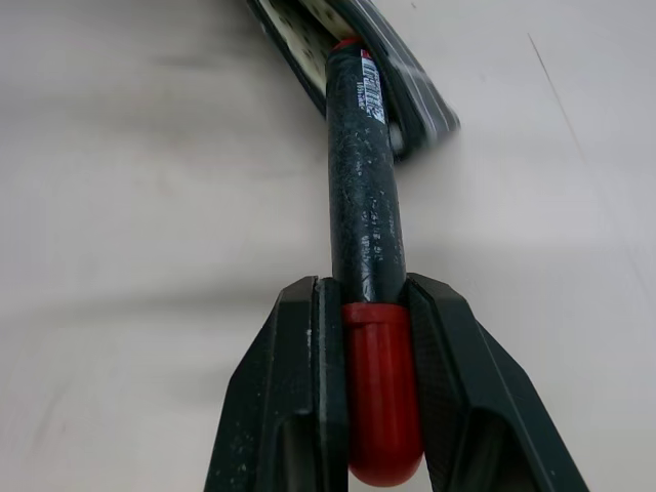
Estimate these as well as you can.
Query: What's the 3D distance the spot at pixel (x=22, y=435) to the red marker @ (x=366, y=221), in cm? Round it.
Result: 14 cm.
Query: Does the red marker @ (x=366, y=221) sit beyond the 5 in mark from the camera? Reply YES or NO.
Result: NO.
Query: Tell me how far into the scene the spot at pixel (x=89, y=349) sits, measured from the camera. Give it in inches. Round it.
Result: 6 in.
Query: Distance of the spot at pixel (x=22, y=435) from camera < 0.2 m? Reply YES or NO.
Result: YES.
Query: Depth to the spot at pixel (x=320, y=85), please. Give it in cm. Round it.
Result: 15 cm.
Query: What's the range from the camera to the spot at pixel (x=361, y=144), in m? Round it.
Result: 0.10 m.
